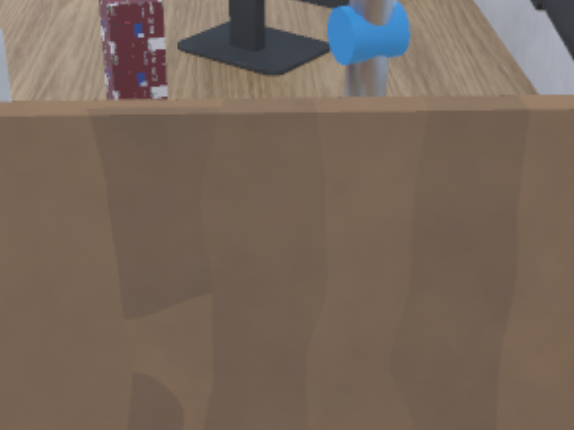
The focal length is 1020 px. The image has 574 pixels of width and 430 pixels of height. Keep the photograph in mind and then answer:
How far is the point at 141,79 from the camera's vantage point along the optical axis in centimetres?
129.2

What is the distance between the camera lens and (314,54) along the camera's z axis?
1.672m

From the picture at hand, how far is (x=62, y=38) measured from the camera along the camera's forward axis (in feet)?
5.761

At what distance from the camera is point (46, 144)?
1.758ft

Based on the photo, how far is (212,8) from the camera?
190.6 cm

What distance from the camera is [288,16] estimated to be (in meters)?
1.870

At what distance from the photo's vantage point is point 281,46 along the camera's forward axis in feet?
5.585

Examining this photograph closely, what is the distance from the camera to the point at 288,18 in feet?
6.101
